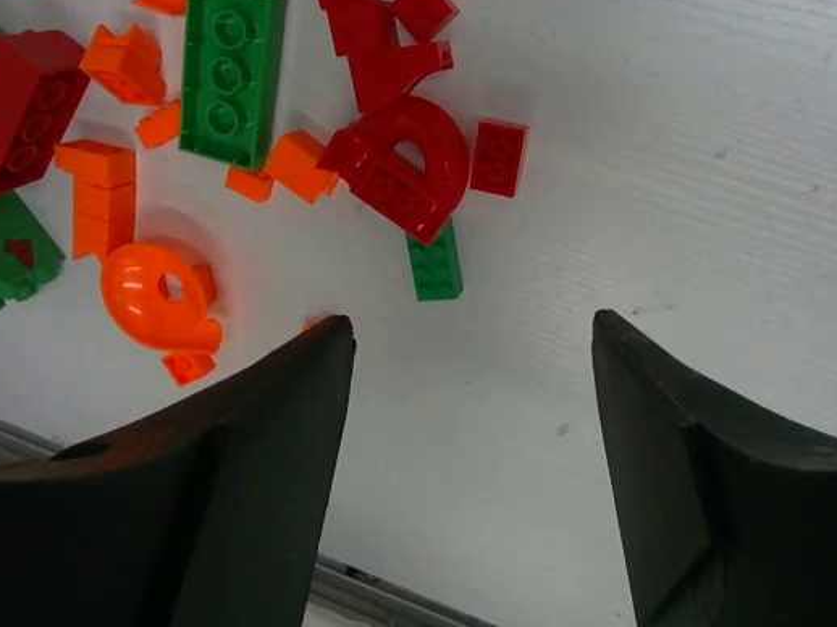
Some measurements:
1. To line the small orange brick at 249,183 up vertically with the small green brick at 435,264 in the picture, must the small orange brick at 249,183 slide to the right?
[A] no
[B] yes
[B]
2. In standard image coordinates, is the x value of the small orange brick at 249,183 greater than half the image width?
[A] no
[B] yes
[A]
